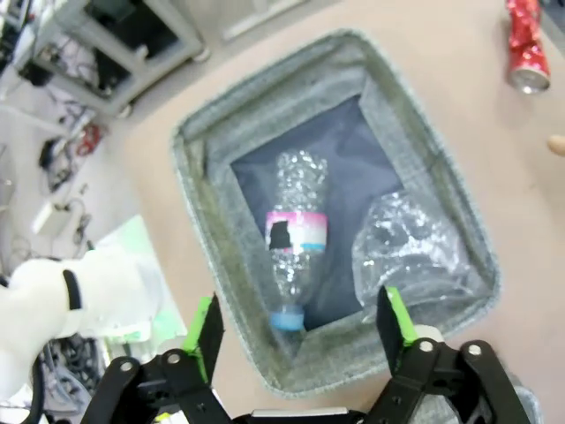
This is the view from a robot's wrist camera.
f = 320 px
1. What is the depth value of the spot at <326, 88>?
around 33.6 centimetres
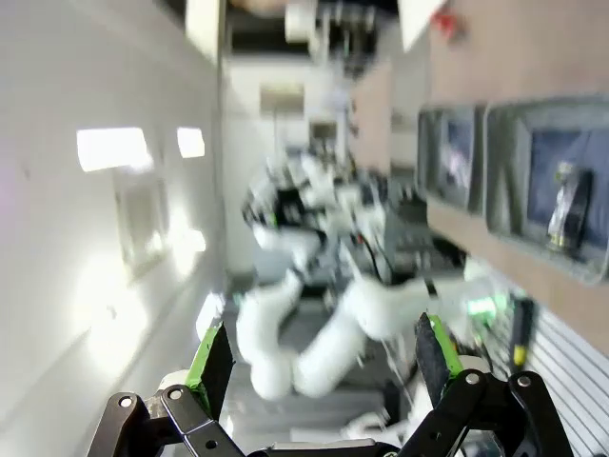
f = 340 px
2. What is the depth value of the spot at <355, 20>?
around 413.7 centimetres
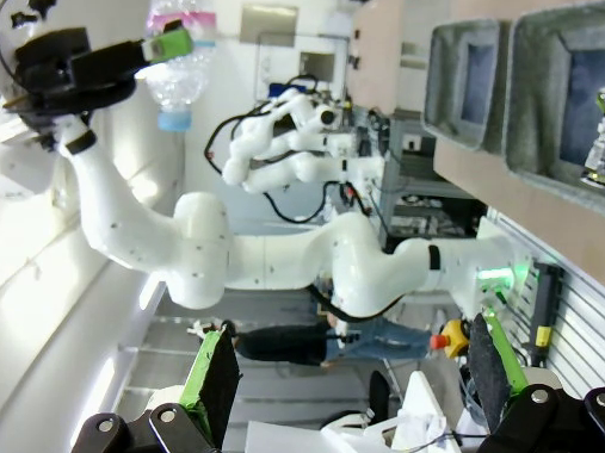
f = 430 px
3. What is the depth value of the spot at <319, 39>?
around 519.9 centimetres
